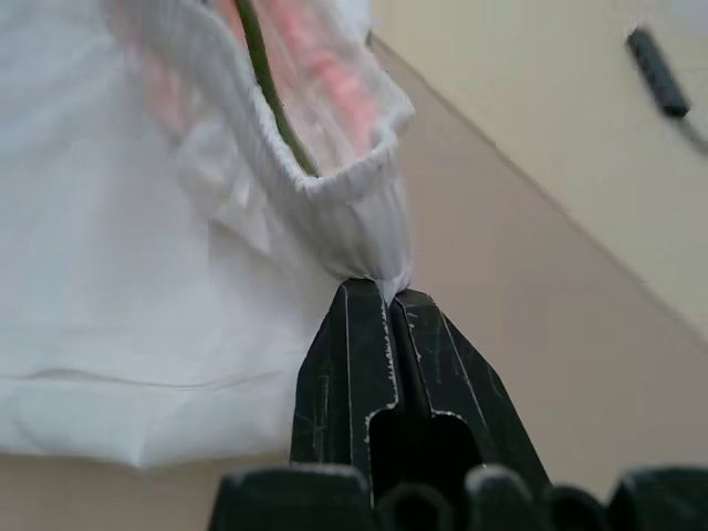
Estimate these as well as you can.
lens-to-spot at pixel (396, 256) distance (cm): 8.2
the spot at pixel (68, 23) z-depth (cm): 22.8
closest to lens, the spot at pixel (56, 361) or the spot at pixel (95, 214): spot at pixel (56, 361)
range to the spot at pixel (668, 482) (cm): 4.8
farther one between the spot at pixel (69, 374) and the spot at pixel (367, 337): spot at pixel (69, 374)
